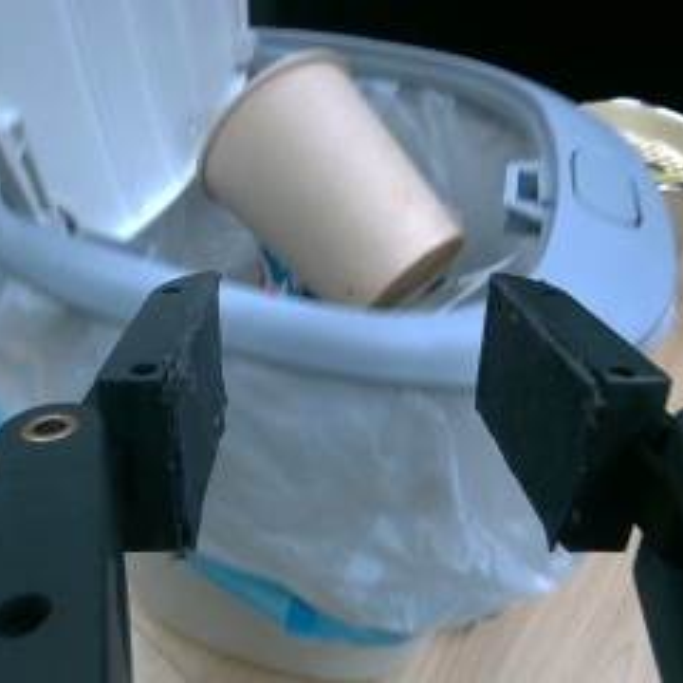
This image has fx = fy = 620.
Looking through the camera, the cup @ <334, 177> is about 0.21 meters away.
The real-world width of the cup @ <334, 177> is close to 0.06 meters.
